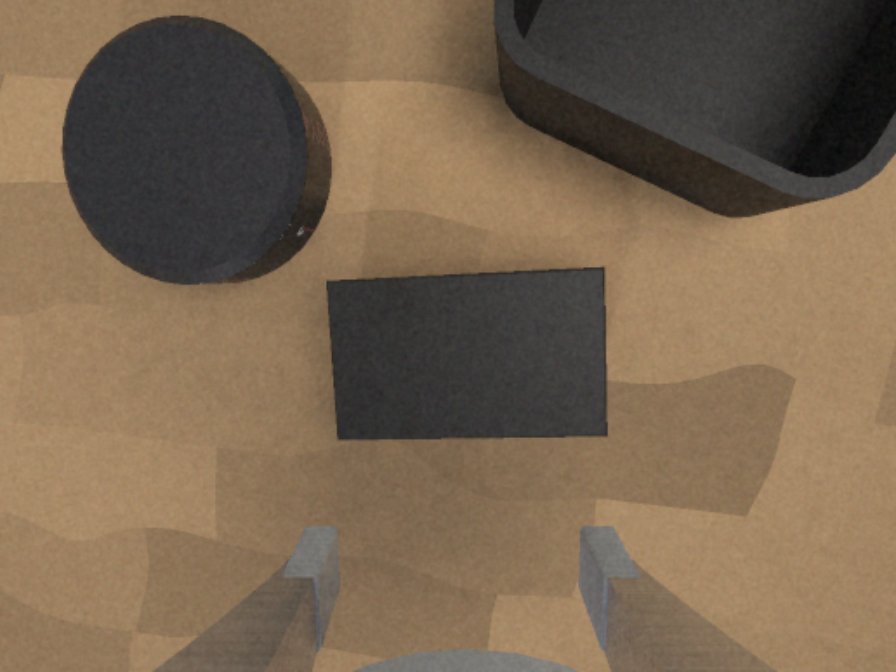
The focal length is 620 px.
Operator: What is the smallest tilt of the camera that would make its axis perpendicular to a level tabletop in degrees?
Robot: 9°.
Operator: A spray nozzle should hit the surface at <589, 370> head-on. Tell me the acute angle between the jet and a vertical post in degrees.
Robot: 0°.
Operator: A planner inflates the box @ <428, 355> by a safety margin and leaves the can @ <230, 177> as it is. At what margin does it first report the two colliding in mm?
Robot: 23mm.
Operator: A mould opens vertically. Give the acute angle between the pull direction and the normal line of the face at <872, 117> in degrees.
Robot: 90°.
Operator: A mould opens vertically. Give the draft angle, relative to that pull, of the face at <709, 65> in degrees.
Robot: 90°.
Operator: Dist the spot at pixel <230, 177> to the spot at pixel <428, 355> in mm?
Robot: 85mm.
